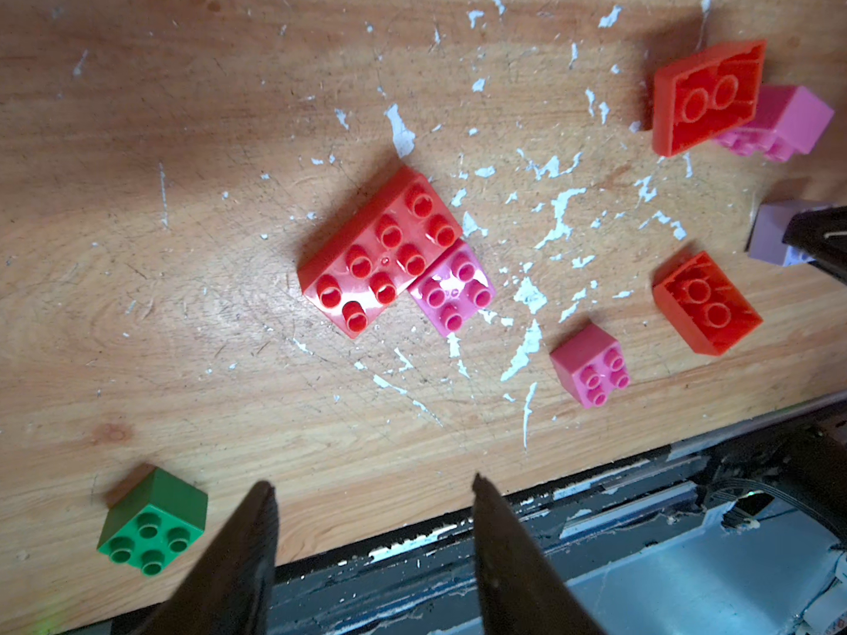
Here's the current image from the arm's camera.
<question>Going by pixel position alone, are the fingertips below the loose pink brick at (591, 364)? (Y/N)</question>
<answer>Y</answer>
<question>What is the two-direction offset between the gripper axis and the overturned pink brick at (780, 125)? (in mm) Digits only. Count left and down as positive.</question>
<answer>-182, -65</answer>
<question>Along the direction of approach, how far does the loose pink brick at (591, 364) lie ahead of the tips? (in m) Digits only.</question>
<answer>0.110</answer>
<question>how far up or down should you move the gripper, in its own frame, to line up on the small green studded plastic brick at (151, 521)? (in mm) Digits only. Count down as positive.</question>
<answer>77</answer>
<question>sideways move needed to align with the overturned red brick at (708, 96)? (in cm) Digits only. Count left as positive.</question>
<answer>-14.4</answer>
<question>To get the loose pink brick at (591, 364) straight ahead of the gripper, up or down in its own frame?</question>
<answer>down</answer>
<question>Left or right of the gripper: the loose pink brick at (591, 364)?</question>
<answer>right</answer>
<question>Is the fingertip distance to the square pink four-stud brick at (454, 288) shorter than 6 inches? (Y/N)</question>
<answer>Y</answer>
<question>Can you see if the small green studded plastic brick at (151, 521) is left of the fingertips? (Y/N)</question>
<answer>Y</answer>
